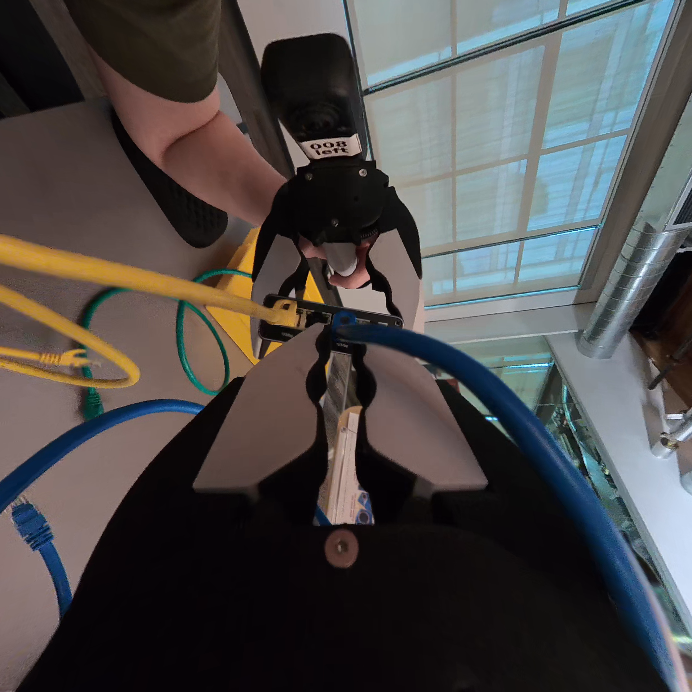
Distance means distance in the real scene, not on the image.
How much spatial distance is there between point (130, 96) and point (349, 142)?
25.2 centimetres

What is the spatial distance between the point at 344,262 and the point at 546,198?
337.4cm

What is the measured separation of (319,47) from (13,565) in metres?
0.41

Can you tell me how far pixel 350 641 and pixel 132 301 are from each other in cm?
40.6

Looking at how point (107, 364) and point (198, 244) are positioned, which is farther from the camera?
point (198, 244)

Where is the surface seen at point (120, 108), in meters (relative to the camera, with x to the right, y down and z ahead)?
(-0.227, -0.240, 0.293)

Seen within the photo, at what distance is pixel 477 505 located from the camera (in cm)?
6.0

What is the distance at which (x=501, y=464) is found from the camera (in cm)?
6.9

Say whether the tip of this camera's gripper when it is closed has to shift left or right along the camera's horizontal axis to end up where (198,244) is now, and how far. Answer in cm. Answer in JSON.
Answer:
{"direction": "left", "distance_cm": 22.5}

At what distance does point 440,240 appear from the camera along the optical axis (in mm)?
3119

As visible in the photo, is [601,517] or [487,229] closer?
[601,517]

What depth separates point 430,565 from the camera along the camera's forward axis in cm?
4.8

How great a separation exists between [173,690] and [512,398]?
2.85 inches

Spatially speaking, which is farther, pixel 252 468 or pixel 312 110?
pixel 312 110

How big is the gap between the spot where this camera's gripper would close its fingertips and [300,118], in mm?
114

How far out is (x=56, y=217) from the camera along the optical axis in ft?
0.92

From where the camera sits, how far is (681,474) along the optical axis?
222.9 centimetres

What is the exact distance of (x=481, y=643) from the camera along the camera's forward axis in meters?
0.04

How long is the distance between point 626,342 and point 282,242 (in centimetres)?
415.5

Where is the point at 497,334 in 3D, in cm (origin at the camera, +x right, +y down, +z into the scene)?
(179.4, -13.8, 342.9)

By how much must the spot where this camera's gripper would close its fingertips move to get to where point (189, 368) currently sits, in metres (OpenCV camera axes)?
(-0.215, 0.038, 0.254)

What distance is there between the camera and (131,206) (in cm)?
35.6

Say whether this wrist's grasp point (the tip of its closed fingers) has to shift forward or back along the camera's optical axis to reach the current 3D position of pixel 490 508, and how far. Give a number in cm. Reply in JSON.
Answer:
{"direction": "back", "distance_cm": 8.5}

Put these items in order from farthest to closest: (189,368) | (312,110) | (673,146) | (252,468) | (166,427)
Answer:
(673,146) → (189,368) → (166,427) → (312,110) → (252,468)

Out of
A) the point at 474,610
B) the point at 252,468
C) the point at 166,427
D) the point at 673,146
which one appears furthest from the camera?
the point at 673,146

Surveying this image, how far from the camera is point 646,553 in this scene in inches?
101.67

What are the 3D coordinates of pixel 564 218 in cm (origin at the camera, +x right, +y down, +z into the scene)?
(212.6, -123.9, 282.3)
